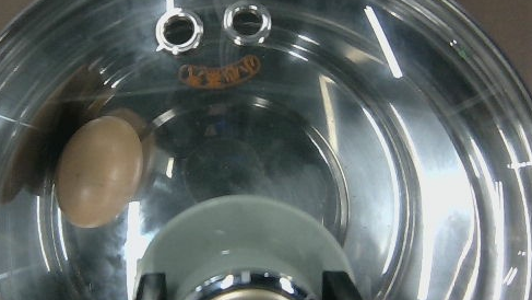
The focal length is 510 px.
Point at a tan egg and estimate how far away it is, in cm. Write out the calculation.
Location: (99, 165)
Endpoints: (99, 118), (99, 225)
Size in pixels = 225 - 118 = 107 px
Physical size ~ 5.3 cm
Distance from the camera = focal length * physical size / size in pixels = 510 * 5.3 / 107 = 25.3 cm
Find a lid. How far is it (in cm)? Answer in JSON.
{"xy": [292, 70], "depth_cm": 26.3}
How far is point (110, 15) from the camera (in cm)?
20.6
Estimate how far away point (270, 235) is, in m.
0.15
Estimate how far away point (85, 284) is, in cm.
27.2
